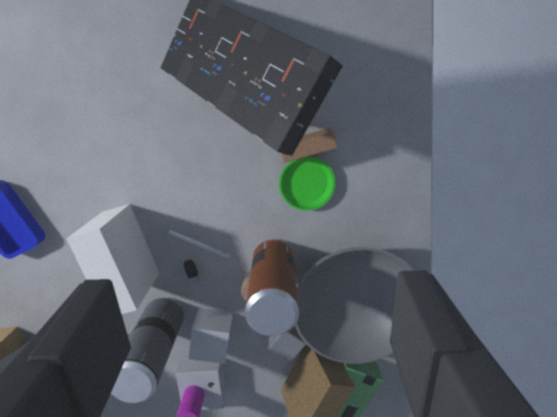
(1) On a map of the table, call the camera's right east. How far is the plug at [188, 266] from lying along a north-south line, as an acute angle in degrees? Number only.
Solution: 15
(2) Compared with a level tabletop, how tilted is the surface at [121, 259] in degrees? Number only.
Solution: 90
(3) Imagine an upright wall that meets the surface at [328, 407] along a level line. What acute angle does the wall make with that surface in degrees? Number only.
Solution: 72
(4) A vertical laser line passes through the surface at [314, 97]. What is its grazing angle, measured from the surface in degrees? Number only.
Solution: 41
